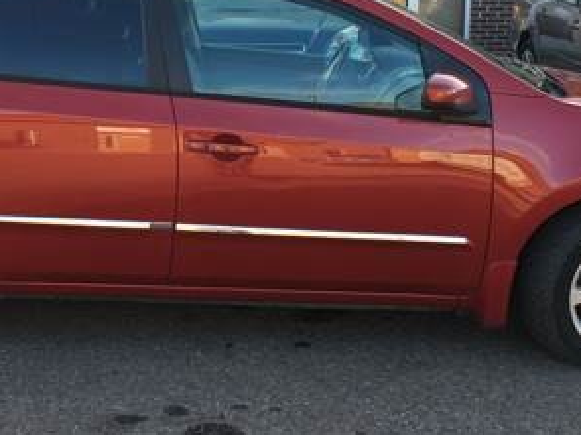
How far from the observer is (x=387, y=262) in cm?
428

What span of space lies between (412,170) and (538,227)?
1.76 ft

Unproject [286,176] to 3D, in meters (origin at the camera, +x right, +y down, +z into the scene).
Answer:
(-0.01, -0.15, 4.15)

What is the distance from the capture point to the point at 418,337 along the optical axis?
475 centimetres

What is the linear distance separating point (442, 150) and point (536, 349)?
99cm

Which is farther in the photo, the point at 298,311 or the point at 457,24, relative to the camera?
the point at 457,24

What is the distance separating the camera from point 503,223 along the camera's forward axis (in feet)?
13.9

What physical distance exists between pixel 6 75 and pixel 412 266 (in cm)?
166

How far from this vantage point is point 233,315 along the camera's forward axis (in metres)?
4.92

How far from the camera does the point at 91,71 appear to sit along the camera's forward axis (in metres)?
4.20

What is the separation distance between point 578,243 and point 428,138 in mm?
688

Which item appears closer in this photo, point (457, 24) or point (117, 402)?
point (117, 402)

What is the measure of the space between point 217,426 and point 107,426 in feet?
1.22

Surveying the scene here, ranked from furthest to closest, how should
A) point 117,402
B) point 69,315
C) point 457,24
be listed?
point 457,24 → point 69,315 → point 117,402

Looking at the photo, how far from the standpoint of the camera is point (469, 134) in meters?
4.20

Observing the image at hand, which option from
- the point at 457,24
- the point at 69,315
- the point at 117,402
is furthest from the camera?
the point at 457,24

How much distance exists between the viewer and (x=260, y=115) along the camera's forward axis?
415 cm

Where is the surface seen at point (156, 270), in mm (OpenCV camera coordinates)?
(-503, 200, 4284)

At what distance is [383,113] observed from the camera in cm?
421

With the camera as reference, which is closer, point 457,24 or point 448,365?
point 448,365

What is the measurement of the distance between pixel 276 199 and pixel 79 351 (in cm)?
104

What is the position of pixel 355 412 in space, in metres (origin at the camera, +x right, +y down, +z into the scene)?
(0.22, 0.68, 4.04)

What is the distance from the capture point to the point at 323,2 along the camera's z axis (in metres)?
4.26
